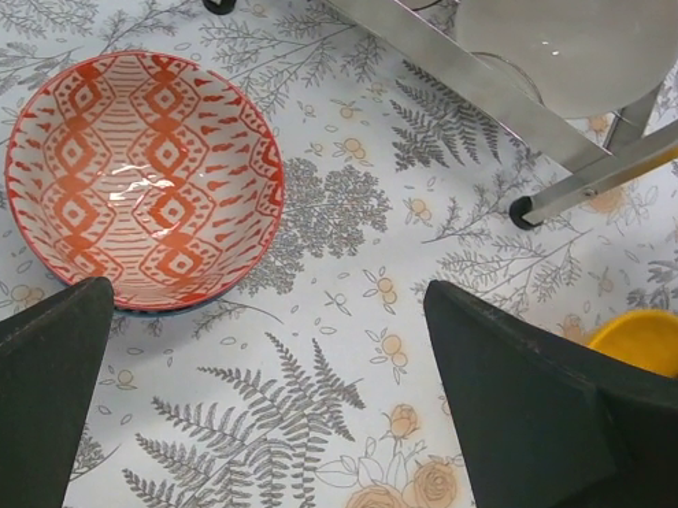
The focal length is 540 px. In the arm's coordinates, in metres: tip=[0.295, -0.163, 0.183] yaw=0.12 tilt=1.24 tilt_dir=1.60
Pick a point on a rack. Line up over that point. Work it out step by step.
Rack: pixel (632, 152)
Going straight down, the gripper lands at: (198, 357)
Error right in the image ≈ 0.216 m
Error up in the image ≈ 0.103 m
Image right, in the arm's axes = (cos(yaw), sin(yaw)) = (cos(0.12), sin(0.12)) = (0.993, 0.120)
Image up, in the arm's axes = (-sin(yaw), cos(yaw)) = (-0.120, 0.993)
Move = error right · image right + error up · image up = 0.216 · (0.993, 0.120) + 0.103 · (-0.120, 0.993) = (0.202, 0.128) m
Goal = tip + move = (0.295, -0.163) + (0.202, 0.128) = (0.497, -0.035) m
Distance to move = √(0.202² + 0.128²) = 0.239 m
Lined up already (within 0.02 m)? 0.239 ≥ 0.02, so no
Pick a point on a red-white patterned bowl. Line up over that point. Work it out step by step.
Red-white patterned bowl: pixel (144, 167)
Going straight down, the gripper lands at: (198, 357)
Error right in the image ≈ -0.039 m
Error up in the image ≈ 0.089 m
Image right, in the arm's axes = (cos(yaw), sin(yaw)) = (cos(0.12), sin(0.12)) = (0.993, 0.120)
Image up, in the arm's axes = (-sin(yaw), cos(yaw)) = (-0.120, 0.993)
Move = error right · image right + error up · image up = -0.039 · (0.993, 0.120) + 0.089 · (-0.120, 0.993) = (-0.049, 0.084) m
Goal = tip + move = (0.295, -0.163) + (-0.049, 0.084) = (0.246, -0.079) m
Distance to move = √((-0.049)² + 0.084²) = 0.097 m
Lined up already (within 0.02 m)? 0.097 ≥ 0.02, so no
